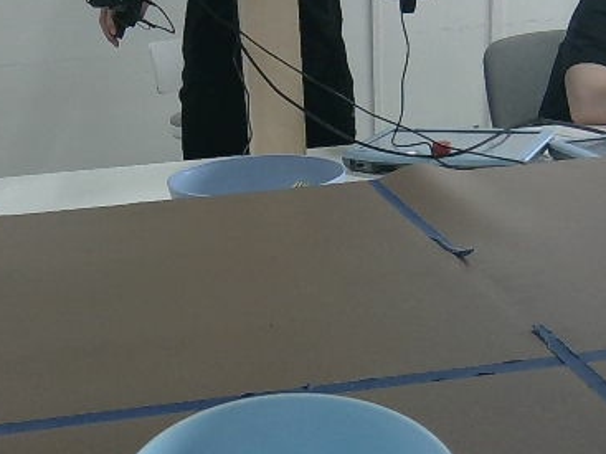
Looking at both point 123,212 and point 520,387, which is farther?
point 123,212

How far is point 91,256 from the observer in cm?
58.8

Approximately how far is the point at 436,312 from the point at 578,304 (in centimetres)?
8.3

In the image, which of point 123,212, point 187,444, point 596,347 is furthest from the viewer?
point 123,212

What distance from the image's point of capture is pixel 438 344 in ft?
1.38

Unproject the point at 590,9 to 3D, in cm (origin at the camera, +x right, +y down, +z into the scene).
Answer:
(56.9, -43.2, 157.1)

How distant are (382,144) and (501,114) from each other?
0.78 metres

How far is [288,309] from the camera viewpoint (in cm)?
47.3

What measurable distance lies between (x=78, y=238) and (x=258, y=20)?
2.423ft

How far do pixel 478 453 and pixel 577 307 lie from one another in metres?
0.17

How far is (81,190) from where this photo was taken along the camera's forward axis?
1.23 m

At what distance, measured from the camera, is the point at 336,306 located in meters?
0.47

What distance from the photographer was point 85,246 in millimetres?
616

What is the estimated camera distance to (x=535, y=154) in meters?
1.18

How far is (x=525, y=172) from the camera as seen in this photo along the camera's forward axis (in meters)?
0.76

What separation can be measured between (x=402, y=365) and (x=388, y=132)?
39.93 inches

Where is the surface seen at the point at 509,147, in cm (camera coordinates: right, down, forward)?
(31.8, -12.2, 120.9)

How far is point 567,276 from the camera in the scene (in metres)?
0.50

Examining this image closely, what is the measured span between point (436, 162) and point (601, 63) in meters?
0.57

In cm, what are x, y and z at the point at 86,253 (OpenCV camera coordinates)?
(-17.0, 2.1, 59.7)

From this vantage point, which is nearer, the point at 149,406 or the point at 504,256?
the point at 149,406

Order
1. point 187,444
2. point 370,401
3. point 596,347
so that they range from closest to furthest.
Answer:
1. point 187,444
2. point 370,401
3. point 596,347

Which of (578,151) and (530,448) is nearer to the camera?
(530,448)
